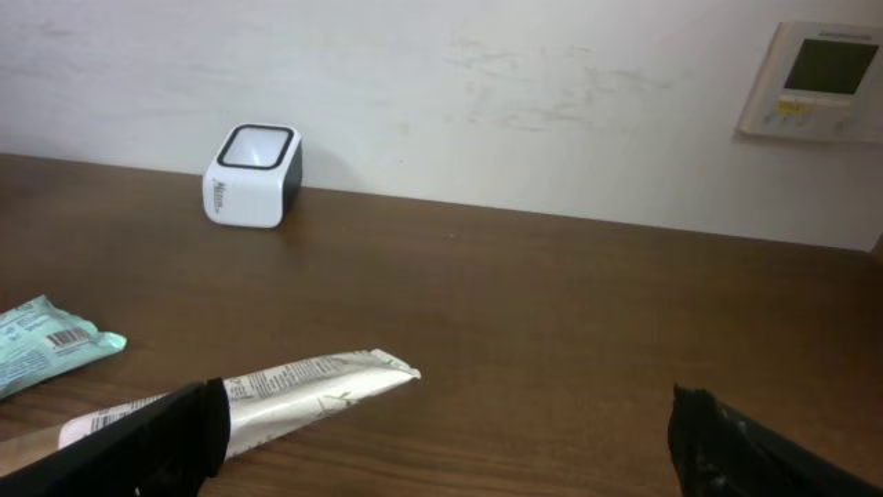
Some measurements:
Prompt: How far away along the pointing direction is the mint-green pouch from the gripper fingertips? Tell me briefly.
Response: Roughly 172 mm ahead of the tips.

Prompt: How much lateral travel brings the tool tip in line with the mint-green pouch? Tell me briefly.
Response: Close to 262 mm left.

